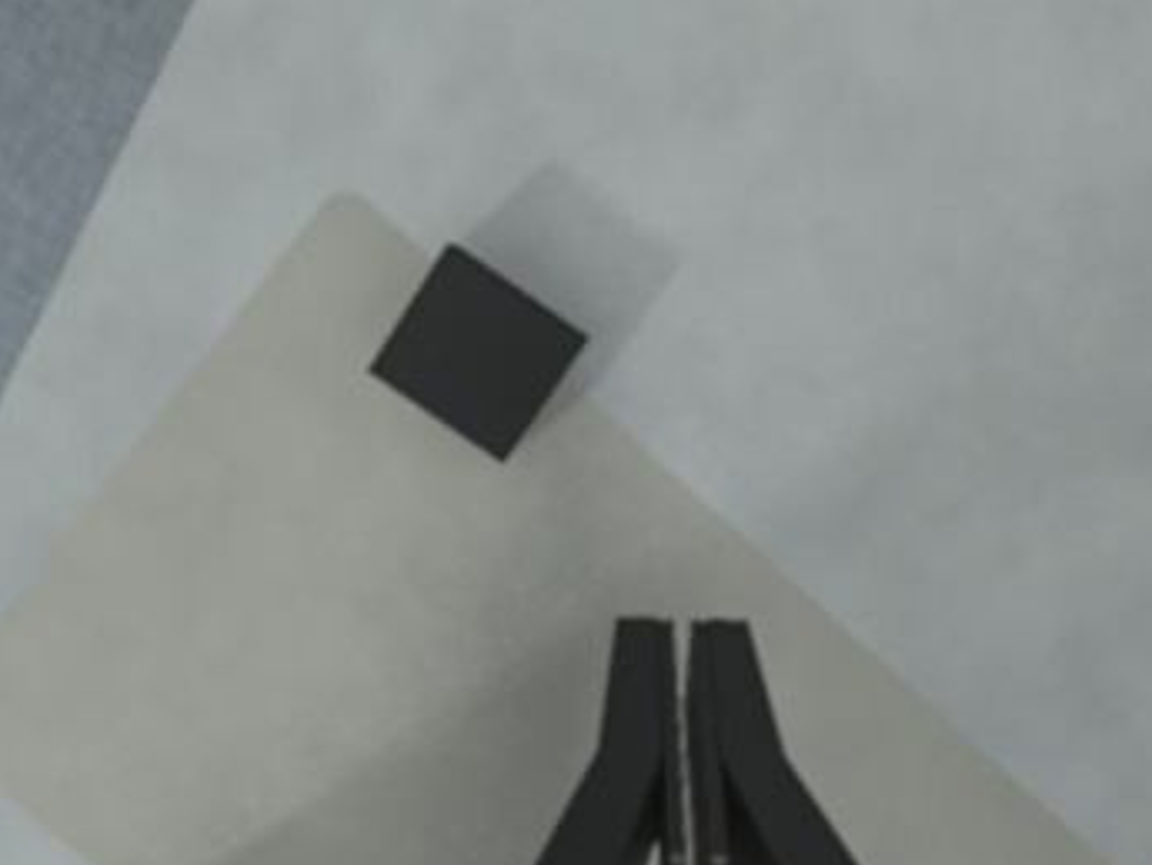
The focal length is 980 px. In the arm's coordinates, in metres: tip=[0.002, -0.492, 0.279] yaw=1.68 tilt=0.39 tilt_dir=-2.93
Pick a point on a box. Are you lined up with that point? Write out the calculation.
Box: at (479, 352)
Spot straight below the gripper: (663, 404)
Gap right in the image ≈ -0.070 m
Gap up in the image ≈ 0.021 m
Image right, in the arm's axes = (cos(yaw), sin(yaw)) = (cos(1.68), sin(1.68)) = (-0.109, 0.994)
Image up, in the arm's axes = (-sin(yaw), cos(yaw)) = (-0.994, -0.109)
Move = gap right × image right + gap up × image up = -0.070 × (-0.109, 0.994) + 0.021 × (-0.994, -0.109) = (-0.013, -0.072) m
Goal = tip + move = (0.002, -0.492) + (-0.013, -0.072) = (-0.011, -0.564) m
Length of the move = √((-0.013)² + (-0.072)²) = 0.073 m
Lined up (within 0.02 m)? 0.073 ≥ 0.02, so no
